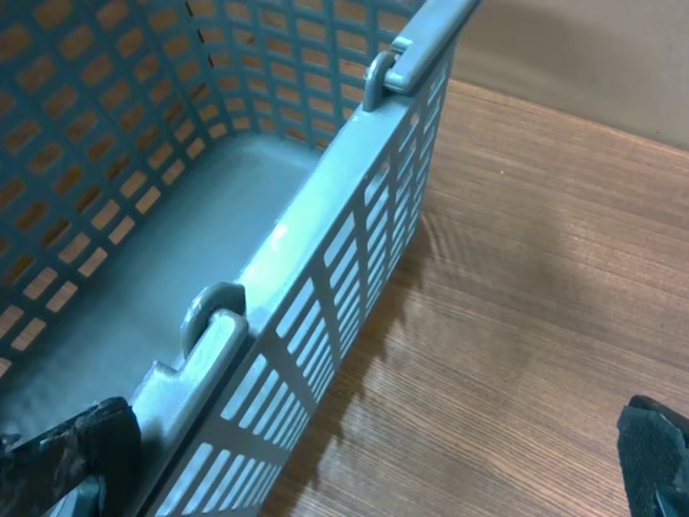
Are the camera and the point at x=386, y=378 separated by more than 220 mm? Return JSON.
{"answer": true}
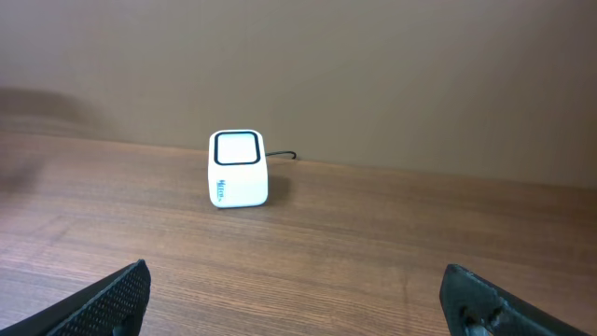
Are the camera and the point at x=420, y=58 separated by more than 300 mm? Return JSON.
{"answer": true}
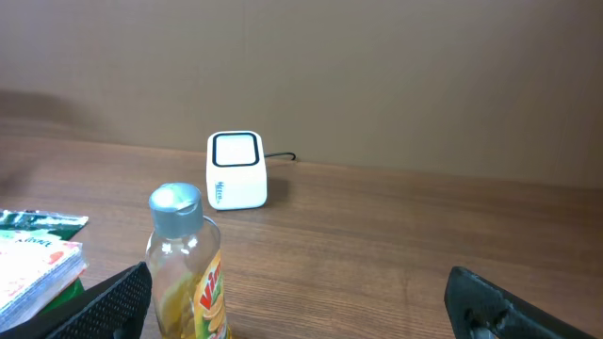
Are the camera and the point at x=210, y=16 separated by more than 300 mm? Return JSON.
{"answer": true}
